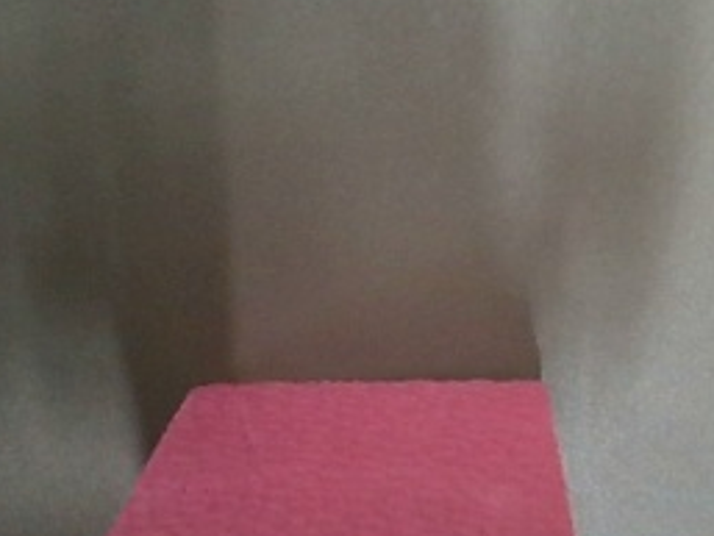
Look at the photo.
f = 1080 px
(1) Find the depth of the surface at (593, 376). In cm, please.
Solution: Approx. 18 cm
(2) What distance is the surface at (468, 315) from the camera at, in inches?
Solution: Approx. 7 in
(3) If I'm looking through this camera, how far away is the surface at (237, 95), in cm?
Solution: Approx. 17 cm
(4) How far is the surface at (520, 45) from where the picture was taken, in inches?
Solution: Approx. 6 in
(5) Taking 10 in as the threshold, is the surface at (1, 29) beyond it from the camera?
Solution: No
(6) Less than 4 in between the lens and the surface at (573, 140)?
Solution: No
